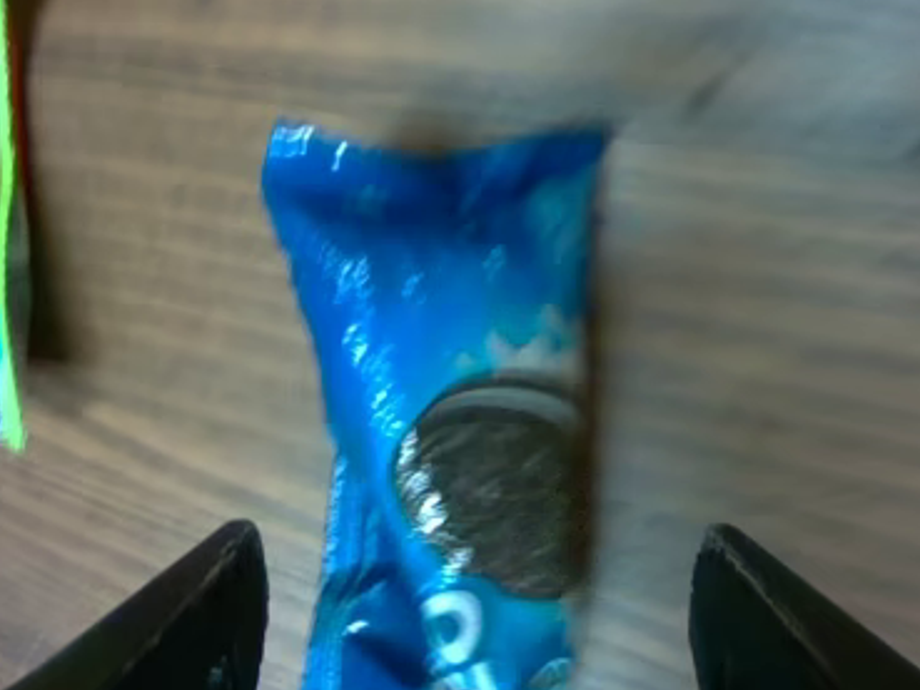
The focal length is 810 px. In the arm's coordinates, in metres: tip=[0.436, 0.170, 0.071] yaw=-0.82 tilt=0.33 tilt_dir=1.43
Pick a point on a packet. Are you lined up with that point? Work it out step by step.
Packet: at (440, 245)
Where the gripper would land: (531, 424)
Error right in the image ≈ -0.016 m
Error up in the image ≈ 0.031 m
Image right, in the arm's axes = (cos(yaw), sin(yaw)) = (cos(-0.82), sin(-0.82)) = (0.682, -0.731)
Image up, in the arm's axes = (-sin(yaw), cos(yaw)) = (0.731, 0.682)
Move = error right × image right + error up × image up = -0.016 × (0.682, -0.731) + 0.031 × (0.731, 0.682) = (0.012, 0.033) m
Target = tip + move = (0.436, 0.170) + (0.012, 0.033) = (0.448, 0.203) m
Distance to move = √(0.012² + 0.033²) = 0.035 m
Lined up (within 0.02 m)? 0.035 ≥ 0.02, so no
